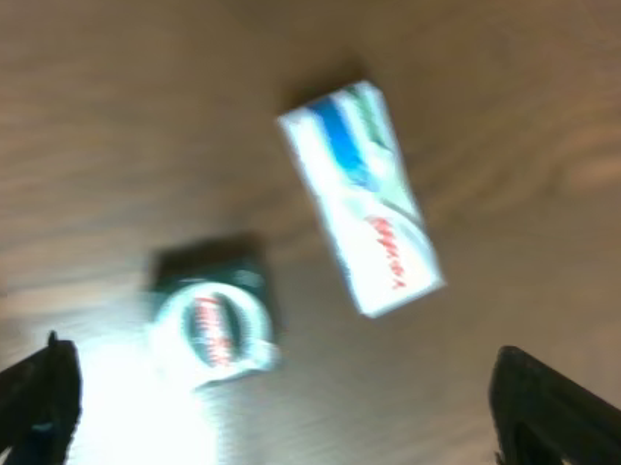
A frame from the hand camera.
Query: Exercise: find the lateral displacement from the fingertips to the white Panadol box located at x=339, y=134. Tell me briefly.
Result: 2.7 cm to the right or so.
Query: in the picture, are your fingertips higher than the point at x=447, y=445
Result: Yes.
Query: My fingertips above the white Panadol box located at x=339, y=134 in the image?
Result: No.
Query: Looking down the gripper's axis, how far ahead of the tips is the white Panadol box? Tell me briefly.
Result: Approx. 16.9 cm.
